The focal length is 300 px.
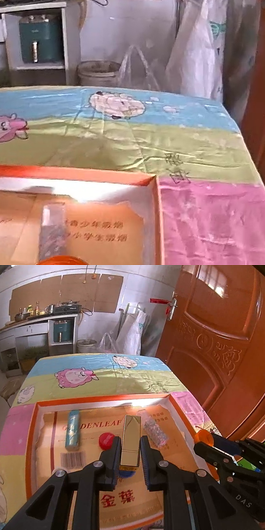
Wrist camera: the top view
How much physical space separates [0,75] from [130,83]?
1009 mm

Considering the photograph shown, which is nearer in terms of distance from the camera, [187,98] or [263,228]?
[263,228]

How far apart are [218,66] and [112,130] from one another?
1038 mm

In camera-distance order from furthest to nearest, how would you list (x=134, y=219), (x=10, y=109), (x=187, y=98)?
(x=187, y=98) > (x=10, y=109) > (x=134, y=219)

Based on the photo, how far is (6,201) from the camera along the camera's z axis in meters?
0.263

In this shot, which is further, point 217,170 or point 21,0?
point 21,0

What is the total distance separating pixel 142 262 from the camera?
21.4cm

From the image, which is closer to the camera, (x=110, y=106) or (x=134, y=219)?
(x=134, y=219)

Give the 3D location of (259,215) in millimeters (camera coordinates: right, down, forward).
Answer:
(135, 76, 285)

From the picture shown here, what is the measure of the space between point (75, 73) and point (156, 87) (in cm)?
64.0

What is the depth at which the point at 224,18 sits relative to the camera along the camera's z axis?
4.275 ft

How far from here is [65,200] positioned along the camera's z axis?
270 millimetres

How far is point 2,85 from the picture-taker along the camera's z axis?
66.83 inches

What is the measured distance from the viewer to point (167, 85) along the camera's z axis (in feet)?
4.683

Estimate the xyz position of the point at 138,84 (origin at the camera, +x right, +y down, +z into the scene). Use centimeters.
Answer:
(3.0, -19.6, 123.5)

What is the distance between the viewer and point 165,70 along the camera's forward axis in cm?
154.9

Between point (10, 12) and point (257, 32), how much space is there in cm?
123.7

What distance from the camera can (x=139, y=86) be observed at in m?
1.232

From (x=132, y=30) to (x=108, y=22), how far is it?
0.514 feet

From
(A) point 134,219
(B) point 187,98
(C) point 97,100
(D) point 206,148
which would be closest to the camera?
(A) point 134,219

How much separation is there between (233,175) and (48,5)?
1.346m

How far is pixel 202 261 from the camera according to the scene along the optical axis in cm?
22.6

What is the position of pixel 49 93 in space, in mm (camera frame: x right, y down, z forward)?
(-141, -71, 515)
